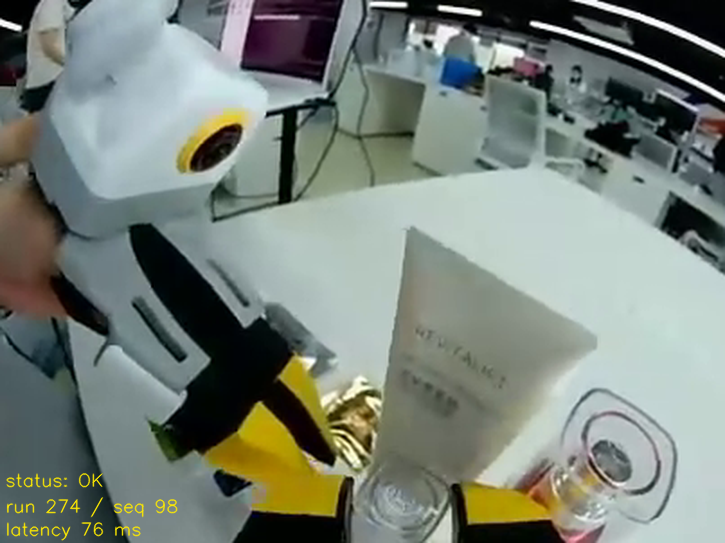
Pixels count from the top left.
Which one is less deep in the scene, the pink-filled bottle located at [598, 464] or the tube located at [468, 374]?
The pink-filled bottle.

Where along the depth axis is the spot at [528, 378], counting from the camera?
Around 9.3 centimetres.

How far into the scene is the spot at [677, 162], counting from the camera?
Approximately 235.0 centimetres.

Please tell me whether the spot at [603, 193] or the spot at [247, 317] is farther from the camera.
It would be the spot at [603, 193].

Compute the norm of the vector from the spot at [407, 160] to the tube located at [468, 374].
Looks like 326.4 centimetres.

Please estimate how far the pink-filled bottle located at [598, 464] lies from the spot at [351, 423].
The distance is about 20.6 centimetres.

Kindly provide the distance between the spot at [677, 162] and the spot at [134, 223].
approx 366.8 centimetres

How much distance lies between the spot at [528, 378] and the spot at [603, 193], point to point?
241.1 centimetres

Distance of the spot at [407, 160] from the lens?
319.5 centimetres from the camera.

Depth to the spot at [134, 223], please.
I'd say 12.0 centimetres.

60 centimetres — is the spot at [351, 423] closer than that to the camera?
Yes

